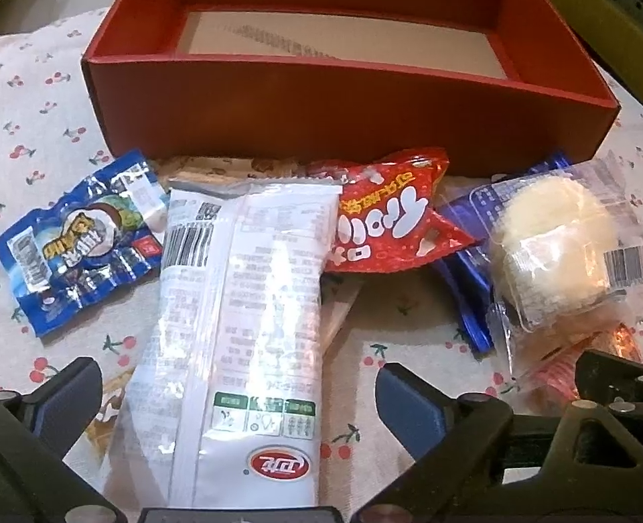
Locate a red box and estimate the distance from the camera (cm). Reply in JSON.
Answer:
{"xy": [349, 117], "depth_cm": 24.4}

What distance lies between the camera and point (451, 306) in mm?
233

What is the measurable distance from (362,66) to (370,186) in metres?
0.058

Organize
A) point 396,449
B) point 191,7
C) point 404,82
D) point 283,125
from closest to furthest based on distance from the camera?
point 396,449
point 404,82
point 283,125
point 191,7

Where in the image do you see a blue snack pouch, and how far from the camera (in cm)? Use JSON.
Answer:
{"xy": [86, 245], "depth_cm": 21.0}

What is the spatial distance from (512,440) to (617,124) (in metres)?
0.346

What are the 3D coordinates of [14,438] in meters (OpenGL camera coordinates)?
(-0.051, -0.031, -0.070)

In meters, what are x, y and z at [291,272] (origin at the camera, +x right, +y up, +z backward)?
(-0.010, -0.004, -0.173)

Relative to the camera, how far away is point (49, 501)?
0.057m

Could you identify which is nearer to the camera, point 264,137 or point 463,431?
point 463,431

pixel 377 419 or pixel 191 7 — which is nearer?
pixel 377 419

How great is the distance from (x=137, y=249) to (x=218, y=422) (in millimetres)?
105

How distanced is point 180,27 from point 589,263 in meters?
0.318

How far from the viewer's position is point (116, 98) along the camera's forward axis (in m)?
0.226

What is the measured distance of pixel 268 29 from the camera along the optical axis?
0.347 m

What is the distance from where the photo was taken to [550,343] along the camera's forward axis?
19.9cm

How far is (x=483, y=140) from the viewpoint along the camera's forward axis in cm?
25.6

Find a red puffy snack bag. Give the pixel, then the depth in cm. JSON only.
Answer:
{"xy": [384, 218], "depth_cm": 22.4}

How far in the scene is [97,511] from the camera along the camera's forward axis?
5.7 centimetres

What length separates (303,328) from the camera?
0.165 m

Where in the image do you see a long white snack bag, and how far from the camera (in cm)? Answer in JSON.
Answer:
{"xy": [236, 338], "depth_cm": 16.0}
